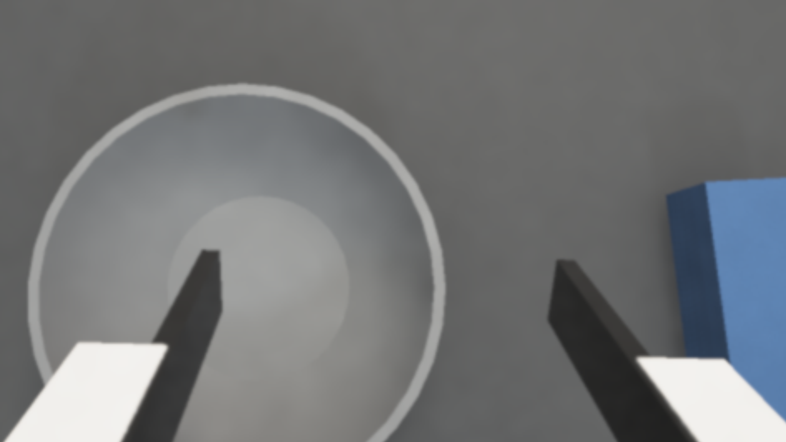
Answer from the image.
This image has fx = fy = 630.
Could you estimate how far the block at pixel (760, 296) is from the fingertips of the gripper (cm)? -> 12.3
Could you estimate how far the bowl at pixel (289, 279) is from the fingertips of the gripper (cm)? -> 7.9
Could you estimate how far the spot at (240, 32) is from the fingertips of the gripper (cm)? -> 13.0
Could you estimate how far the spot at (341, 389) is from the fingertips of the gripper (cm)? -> 7.0
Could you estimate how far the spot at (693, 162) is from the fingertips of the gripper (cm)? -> 14.0
